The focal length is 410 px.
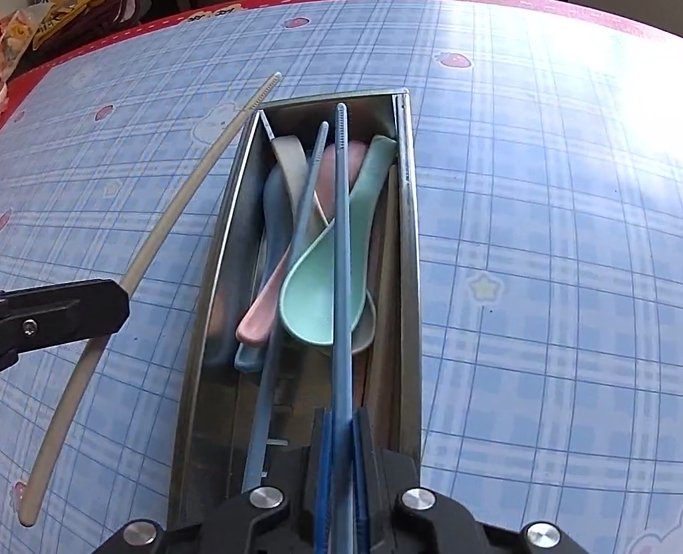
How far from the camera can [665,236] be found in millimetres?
192

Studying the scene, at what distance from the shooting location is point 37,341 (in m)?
0.099

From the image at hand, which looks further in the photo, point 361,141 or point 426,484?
point 361,141

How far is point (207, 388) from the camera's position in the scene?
164 mm

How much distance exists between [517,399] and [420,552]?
0.123 meters

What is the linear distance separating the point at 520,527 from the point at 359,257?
0.146 m

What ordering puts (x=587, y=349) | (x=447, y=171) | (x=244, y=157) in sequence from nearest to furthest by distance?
(x=587, y=349) → (x=244, y=157) → (x=447, y=171)

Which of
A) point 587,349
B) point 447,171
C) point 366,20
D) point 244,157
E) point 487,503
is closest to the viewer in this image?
point 487,503

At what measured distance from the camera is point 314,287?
0.587ft

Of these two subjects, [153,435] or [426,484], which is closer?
[426,484]

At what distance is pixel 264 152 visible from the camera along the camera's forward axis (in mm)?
236

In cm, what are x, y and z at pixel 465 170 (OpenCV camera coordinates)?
(7.5, -6.6, 23.7)

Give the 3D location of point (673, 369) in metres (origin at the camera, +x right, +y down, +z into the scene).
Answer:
(0.173, 0.043, 0.157)

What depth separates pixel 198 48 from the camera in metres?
0.388

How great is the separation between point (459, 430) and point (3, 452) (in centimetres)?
30.4

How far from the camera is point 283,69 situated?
0.326 metres

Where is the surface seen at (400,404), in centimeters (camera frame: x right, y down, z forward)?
(2.1, 4.5, 14.0)

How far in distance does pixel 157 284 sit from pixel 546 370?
0.737 ft

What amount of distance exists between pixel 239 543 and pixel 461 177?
0.224m

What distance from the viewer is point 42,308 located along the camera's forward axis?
10.2cm

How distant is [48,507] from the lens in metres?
0.176

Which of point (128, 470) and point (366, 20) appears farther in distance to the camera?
point (366, 20)

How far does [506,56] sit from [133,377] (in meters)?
0.367
